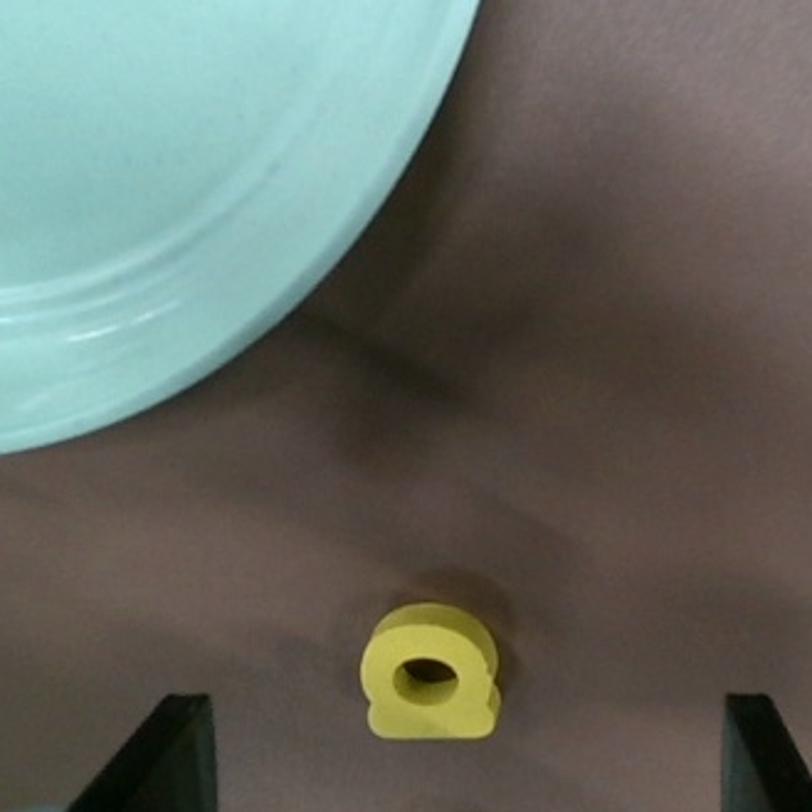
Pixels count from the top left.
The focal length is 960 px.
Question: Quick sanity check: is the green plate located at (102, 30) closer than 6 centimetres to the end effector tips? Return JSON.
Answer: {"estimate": false}

